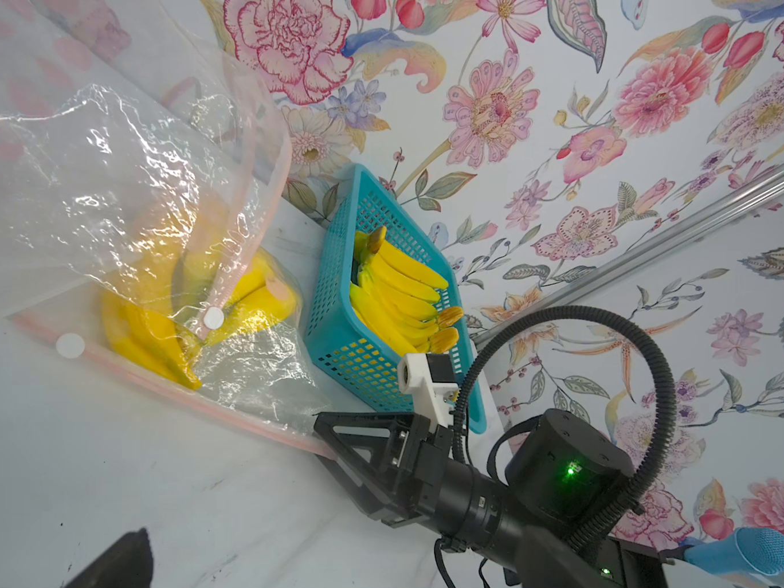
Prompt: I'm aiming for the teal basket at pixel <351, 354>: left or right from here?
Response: right

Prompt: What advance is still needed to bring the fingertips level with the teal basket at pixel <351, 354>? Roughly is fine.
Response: 0.30 metres

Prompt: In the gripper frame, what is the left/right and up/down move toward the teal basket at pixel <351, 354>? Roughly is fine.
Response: 0.02 metres to the right, 0.12 metres down

